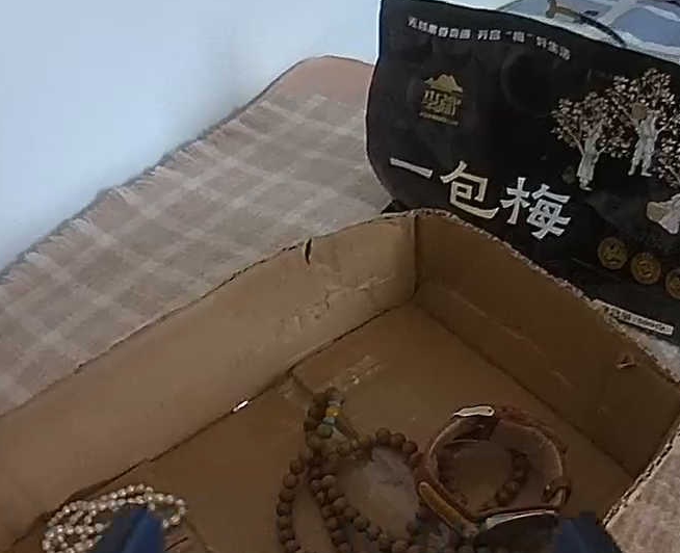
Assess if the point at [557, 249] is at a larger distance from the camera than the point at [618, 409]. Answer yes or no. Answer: yes
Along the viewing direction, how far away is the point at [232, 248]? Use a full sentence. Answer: The distance between the camera and the point at [232, 248] comes out to 39.8 cm.
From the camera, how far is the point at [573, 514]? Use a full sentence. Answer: The range from the camera to the point at [573, 514] is 23.4 cm.
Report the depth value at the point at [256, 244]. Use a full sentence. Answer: The camera is separated from the point at [256, 244] by 40.1 cm.
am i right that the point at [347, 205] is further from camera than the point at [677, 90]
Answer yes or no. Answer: yes
